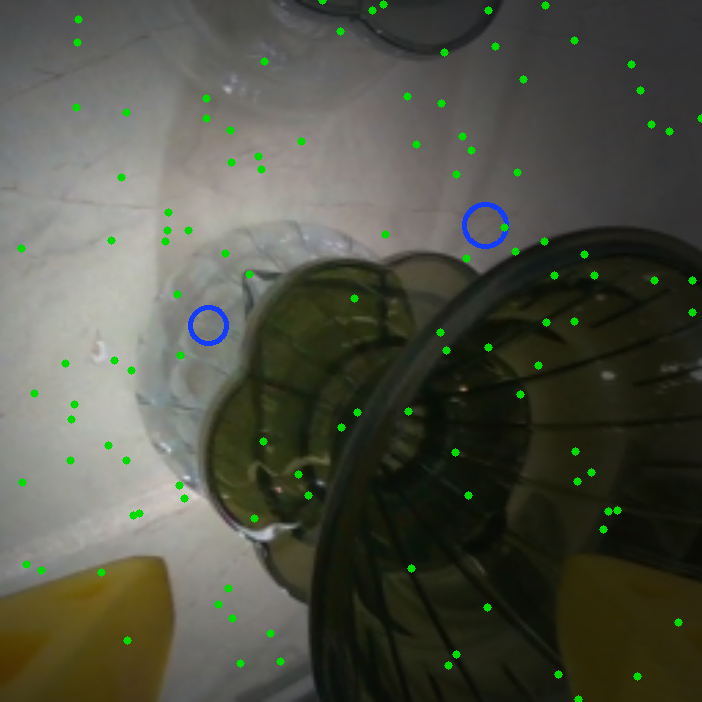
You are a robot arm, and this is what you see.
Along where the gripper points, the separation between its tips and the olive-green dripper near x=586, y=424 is 6.0 cm.
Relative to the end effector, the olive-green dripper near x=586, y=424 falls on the right.
